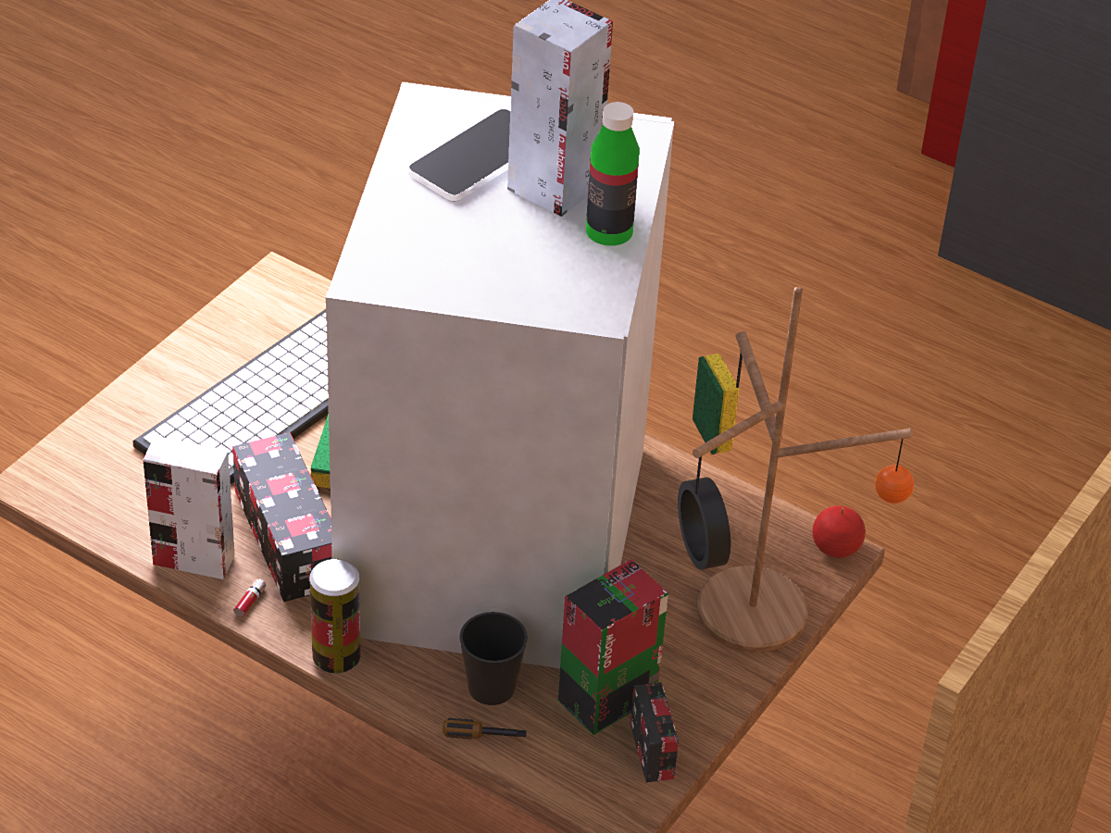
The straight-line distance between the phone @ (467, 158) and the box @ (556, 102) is 0.17 m.
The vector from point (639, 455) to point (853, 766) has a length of 0.78 m.
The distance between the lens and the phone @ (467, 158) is 2.62 m.
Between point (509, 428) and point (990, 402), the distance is 1.72 m.
